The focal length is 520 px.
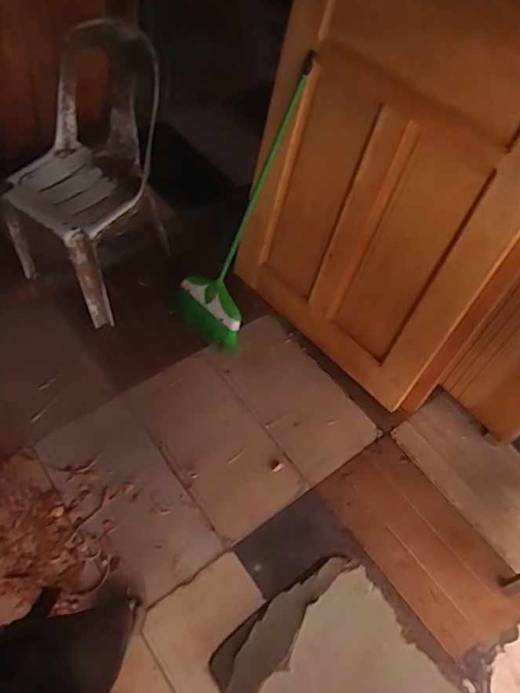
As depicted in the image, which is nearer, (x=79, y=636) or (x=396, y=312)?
(x=79, y=636)

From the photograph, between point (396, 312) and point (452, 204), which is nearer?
point (452, 204)

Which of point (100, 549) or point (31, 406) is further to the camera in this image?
point (31, 406)

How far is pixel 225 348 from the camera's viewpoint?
1.742m

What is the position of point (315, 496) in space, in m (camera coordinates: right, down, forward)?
(0.166, 0.446, 1.512)

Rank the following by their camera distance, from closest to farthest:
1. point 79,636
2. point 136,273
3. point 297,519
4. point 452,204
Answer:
1. point 79,636
2. point 452,204
3. point 297,519
4. point 136,273

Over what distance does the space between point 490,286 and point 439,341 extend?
0.204 m

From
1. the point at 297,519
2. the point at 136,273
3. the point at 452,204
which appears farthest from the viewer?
the point at 136,273

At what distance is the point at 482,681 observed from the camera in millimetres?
1280

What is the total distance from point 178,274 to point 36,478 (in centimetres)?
92.1

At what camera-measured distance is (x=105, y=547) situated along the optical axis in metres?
1.365

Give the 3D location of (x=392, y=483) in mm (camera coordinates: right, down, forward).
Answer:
(401, 416, 1550)

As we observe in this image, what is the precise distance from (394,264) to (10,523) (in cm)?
126.9

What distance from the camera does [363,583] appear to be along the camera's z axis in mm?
554

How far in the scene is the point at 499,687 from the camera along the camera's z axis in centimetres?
127.1

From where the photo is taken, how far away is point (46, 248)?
1.633 meters

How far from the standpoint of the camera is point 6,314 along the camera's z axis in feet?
5.619

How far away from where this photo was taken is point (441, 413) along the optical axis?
1.691 meters

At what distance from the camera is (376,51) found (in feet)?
4.251

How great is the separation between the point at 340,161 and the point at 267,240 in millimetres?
365

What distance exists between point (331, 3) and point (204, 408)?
3.732 feet

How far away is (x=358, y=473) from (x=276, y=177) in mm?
947

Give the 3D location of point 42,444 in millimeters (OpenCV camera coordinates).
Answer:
(-636, 286, 1492)
